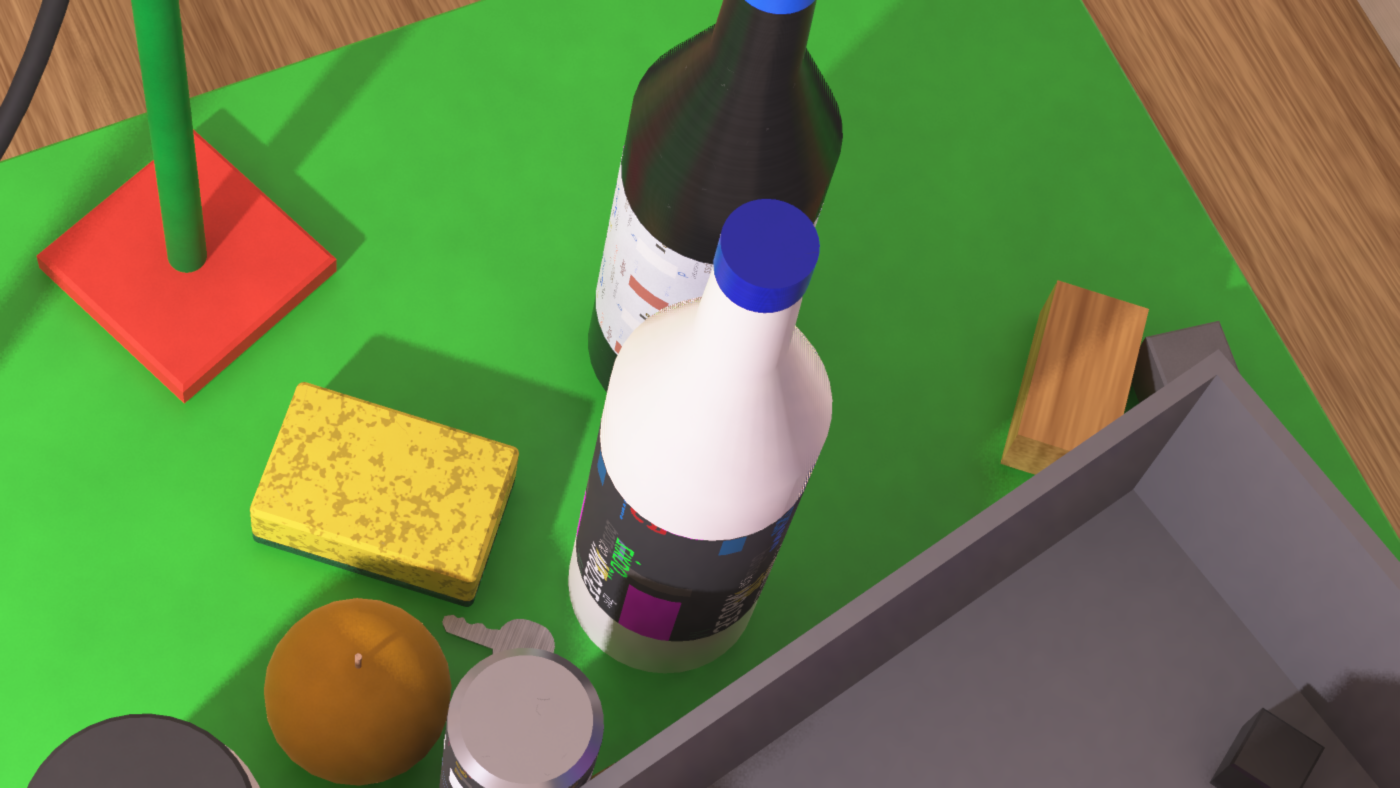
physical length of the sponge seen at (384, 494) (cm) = 9.3
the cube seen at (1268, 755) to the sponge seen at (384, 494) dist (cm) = 35.8
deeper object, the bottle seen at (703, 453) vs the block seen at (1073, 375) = block
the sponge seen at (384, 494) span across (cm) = 6.6
